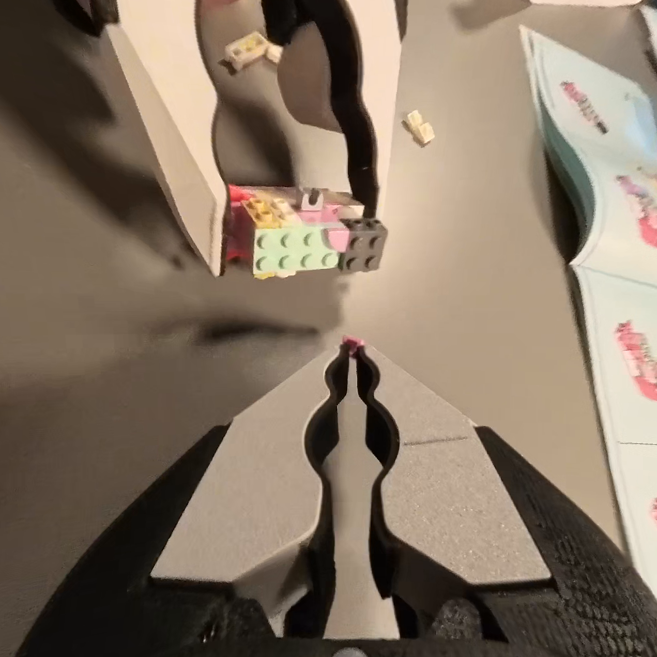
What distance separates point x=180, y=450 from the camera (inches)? 5.2
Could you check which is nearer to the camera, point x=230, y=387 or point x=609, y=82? point x=230, y=387
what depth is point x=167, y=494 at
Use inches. 3.0
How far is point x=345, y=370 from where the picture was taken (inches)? 4.9
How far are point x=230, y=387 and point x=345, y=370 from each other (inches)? 1.8
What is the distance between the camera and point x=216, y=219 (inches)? 5.3
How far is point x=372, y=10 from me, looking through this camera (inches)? 5.8
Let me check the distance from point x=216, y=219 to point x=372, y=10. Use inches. 3.3
